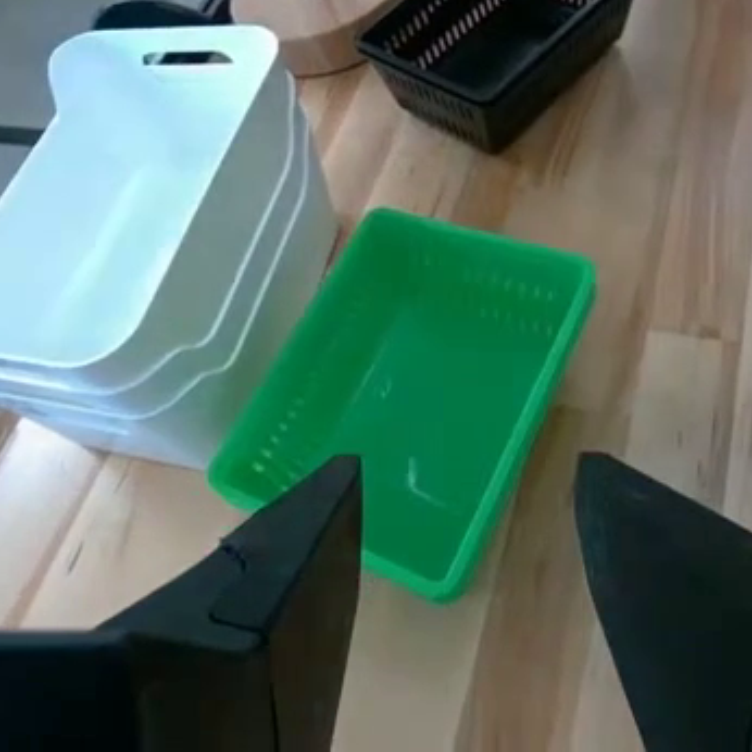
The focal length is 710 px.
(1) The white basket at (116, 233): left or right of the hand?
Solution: Left
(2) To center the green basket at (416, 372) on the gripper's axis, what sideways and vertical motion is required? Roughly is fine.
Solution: Left by 1 centimeter / down by 7 centimeters
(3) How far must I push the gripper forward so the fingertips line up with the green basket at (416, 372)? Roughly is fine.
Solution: About 25 centimeters
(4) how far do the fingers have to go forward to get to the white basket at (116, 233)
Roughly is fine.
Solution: About 33 centimeters
